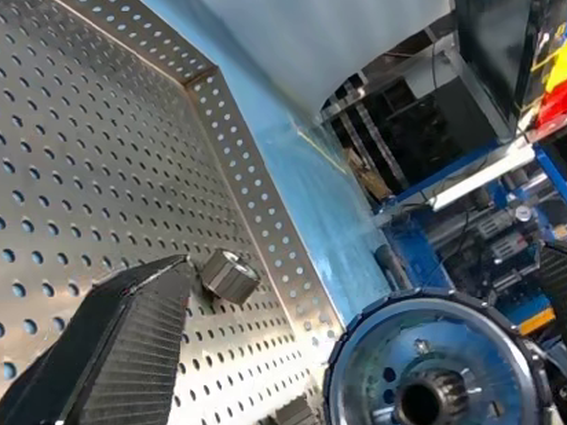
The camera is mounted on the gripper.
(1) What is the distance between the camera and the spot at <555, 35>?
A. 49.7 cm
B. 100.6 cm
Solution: B.
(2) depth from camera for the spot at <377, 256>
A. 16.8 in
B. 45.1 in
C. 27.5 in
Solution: B.
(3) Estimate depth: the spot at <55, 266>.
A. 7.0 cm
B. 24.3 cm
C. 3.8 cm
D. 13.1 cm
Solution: B.
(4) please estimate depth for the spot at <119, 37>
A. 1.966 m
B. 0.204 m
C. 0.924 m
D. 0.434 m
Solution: D.
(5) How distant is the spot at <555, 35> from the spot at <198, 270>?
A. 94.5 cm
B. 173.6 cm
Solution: A.
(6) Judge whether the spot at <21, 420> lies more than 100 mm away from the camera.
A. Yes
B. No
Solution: B.
